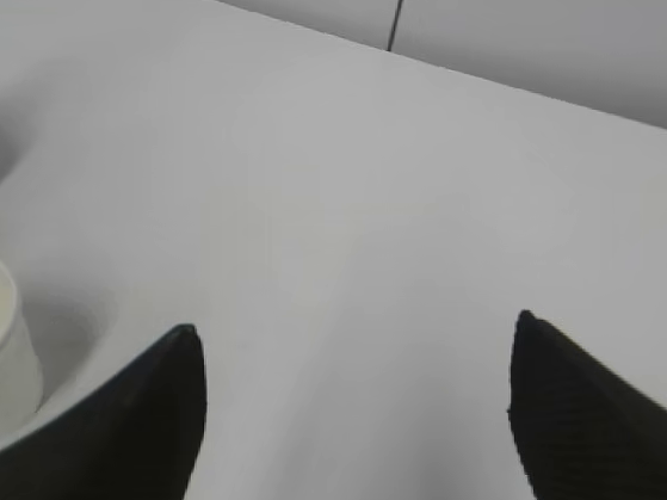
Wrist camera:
Is the cup @ (x=11, y=370) leftward or rightward of the gripper?
Answer:
Left.
How far forward until the jaws are level with the cup @ (x=11, y=370) in centimetres? A rough figure will do. Spell it out.
Answer:
Thirteen centimetres.
